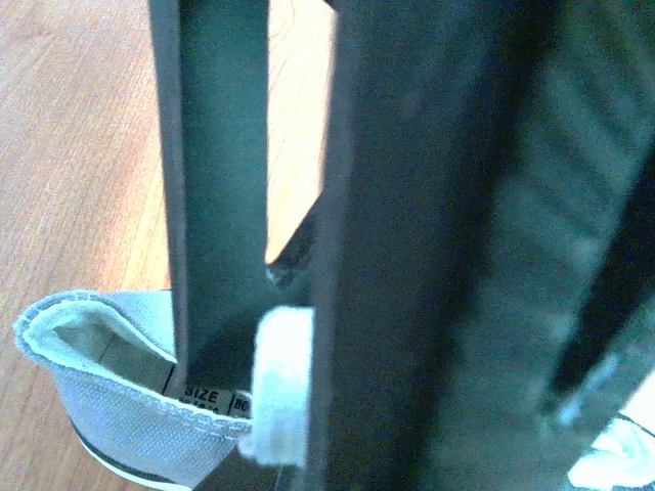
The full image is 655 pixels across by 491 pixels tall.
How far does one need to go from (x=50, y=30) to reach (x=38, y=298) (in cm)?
17.6

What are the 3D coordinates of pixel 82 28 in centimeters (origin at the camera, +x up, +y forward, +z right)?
(13.6, 24.4, -14.9)

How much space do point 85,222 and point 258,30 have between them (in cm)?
17.3

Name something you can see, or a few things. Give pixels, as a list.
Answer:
- white lace (281, 385)

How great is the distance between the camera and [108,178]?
19.6 centimetres

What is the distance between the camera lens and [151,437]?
3.82 inches

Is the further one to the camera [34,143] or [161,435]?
[34,143]

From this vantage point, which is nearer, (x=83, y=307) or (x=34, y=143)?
(x=83, y=307)

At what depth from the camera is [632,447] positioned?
0.449 feet

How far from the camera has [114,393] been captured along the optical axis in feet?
0.30

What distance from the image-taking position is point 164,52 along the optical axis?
0.130 feet

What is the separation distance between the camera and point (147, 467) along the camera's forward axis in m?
0.10

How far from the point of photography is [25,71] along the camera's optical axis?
0.22 metres

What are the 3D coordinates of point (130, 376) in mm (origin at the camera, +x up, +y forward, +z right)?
(-34, 104, -51)

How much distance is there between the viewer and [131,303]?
111 mm

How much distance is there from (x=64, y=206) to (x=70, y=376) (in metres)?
0.12

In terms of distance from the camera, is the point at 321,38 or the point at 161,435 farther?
the point at 321,38

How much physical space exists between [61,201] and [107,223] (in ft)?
0.08
